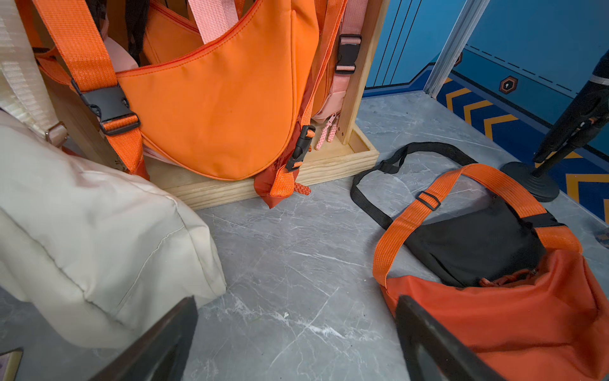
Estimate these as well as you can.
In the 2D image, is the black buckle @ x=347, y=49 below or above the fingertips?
above

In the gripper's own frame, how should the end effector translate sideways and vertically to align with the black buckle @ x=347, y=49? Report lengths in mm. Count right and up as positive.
[95, 123]

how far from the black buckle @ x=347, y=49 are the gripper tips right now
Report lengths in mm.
439

